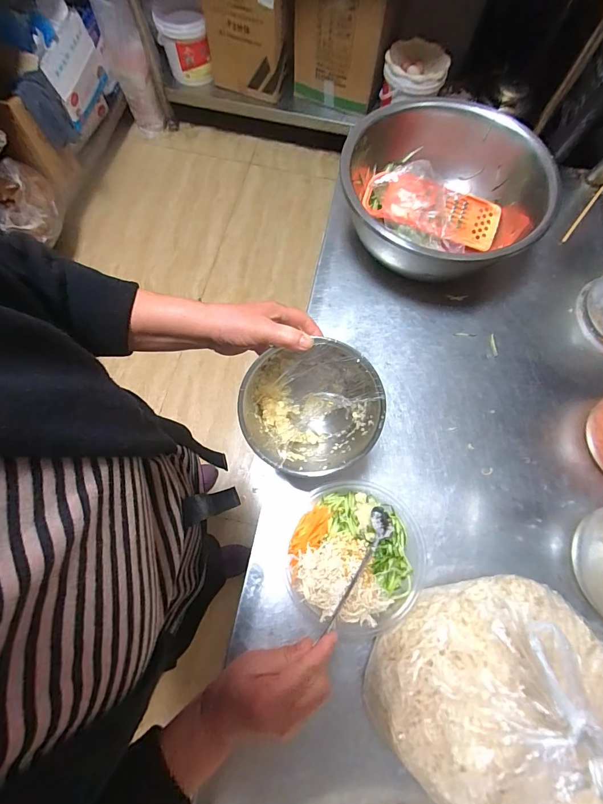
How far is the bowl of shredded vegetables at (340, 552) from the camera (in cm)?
44.9
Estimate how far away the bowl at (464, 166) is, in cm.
61.2
